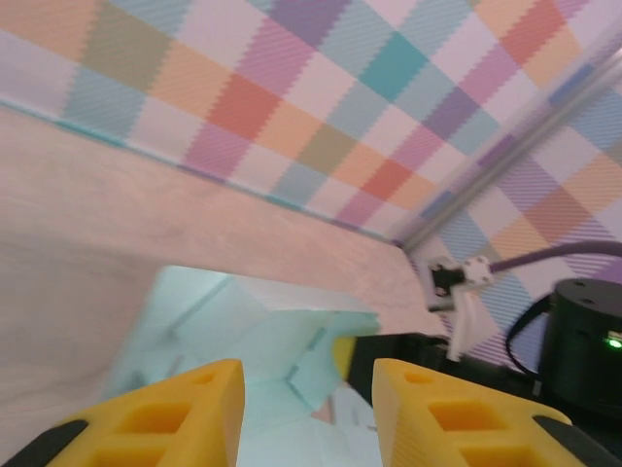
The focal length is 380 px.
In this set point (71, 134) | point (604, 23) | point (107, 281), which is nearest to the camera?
point (107, 281)

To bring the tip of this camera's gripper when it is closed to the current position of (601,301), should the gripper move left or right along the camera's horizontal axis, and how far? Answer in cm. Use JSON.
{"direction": "right", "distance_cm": 16.4}

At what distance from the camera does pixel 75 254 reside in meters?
0.390

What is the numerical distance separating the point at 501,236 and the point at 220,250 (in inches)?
24.17

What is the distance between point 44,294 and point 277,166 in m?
0.428

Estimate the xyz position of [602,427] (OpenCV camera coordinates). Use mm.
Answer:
(171, 111, 218)

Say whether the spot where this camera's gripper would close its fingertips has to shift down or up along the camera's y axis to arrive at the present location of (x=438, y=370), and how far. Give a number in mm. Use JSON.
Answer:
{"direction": "down", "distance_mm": 54}

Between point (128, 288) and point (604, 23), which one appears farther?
point (604, 23)

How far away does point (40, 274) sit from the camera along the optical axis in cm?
35.4

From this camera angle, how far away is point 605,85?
0.713 meters

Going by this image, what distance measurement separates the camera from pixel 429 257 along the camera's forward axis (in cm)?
94.6

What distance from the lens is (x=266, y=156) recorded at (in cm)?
66.4

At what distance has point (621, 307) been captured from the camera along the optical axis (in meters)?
0.203

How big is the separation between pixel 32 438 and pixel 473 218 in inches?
34.03

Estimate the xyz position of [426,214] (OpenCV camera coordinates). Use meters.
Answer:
(0.295, -0.049, 0.932)

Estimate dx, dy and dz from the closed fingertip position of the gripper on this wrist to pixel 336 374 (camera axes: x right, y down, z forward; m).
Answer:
(0.027, 0.087, 0.243)

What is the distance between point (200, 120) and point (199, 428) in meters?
0.573

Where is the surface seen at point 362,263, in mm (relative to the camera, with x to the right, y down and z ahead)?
(113, 57, 763)

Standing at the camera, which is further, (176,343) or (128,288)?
(128,288)

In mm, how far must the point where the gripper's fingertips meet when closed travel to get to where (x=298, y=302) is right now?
155

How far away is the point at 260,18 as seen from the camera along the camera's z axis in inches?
19.53

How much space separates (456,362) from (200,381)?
8.98 inches

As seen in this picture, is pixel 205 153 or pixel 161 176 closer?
pixel 161 176

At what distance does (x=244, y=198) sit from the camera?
0.653 m

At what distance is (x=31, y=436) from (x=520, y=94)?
0.871 meters

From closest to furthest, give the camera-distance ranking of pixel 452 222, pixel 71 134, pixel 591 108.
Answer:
1. pixel 71 134
2. pixel 591 108
3. pixel 452 222

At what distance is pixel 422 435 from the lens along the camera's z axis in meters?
0.059
